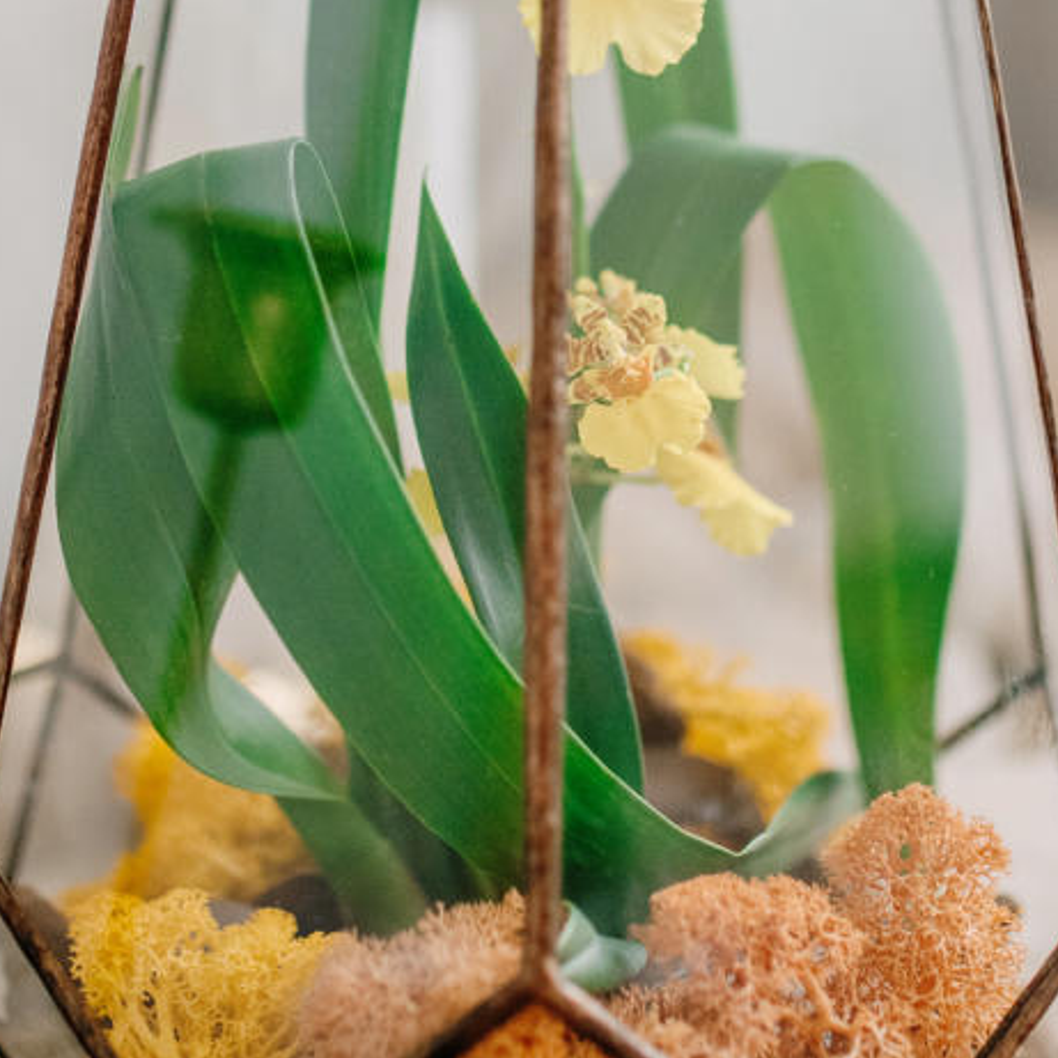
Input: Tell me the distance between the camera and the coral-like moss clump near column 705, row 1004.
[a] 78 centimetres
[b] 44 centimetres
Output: [b] 44 centimetres
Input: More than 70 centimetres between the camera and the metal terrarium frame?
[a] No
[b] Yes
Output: [a] No
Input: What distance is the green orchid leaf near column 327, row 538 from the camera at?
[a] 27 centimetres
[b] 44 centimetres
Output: [b] 44 centimetres
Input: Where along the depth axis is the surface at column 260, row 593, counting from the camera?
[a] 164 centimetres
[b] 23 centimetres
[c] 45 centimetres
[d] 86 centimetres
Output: [c] 45 centimetres
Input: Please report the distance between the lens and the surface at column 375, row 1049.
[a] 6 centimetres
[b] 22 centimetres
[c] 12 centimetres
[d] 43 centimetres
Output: [d] 43 centimetres
